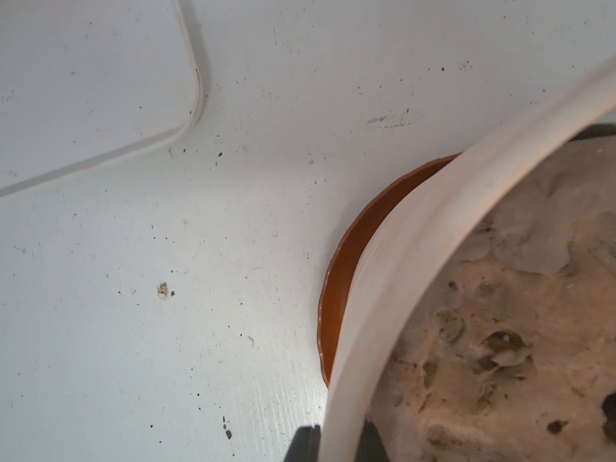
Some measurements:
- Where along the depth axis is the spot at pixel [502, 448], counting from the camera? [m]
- Roughly 0.105m.
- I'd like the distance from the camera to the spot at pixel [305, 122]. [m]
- Roughly 0.208m.
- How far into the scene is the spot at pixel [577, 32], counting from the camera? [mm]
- Roughly 196mm.
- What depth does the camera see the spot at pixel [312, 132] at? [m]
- Roughly 0.208m.
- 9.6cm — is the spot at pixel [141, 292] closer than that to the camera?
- No.
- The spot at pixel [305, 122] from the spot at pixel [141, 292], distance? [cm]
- Roughly 15.7cm.
